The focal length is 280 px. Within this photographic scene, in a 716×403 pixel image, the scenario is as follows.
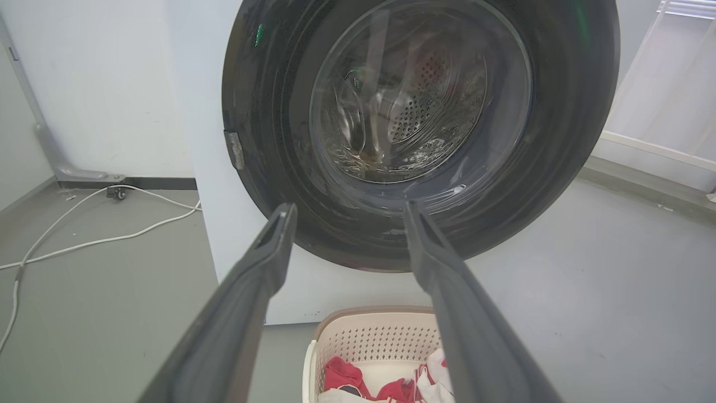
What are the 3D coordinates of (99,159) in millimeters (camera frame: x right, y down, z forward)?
(-921, -119, 957)

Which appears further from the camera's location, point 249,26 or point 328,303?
point 328,303

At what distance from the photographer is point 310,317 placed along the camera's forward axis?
602 mm

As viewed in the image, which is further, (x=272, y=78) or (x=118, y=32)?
(x=118, y=32)

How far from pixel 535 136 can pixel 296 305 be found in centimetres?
52.8

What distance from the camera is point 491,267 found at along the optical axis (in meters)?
0.592

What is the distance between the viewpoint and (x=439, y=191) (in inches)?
18.67

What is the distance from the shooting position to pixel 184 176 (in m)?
1.046

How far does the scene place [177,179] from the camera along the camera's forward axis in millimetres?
1048

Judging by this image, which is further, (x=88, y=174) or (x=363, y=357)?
(x=88, y=174)

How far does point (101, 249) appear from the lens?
2.582 ft

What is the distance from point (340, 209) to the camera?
1.431 feet

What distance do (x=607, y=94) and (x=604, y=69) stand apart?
0.115ft

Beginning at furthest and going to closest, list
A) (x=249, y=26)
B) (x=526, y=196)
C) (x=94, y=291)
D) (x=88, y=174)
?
(x=88, y=174)
(x=94, y=291)
(x=526, y=196)
(x=249, y=26)

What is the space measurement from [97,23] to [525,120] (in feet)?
3.609

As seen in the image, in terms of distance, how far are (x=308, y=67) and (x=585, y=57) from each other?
0.341 metres

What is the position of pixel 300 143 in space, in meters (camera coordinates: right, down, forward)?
(-0.076, -0.068, 0.374)

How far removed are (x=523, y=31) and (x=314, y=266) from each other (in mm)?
474

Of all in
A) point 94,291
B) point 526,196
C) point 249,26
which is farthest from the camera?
point 94,291

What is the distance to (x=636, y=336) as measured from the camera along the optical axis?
2.244 feet

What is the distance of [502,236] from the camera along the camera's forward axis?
0.462 m

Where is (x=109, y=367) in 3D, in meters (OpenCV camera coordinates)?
(-0.501, 0.355, 0.531)

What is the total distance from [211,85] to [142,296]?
2.091ft
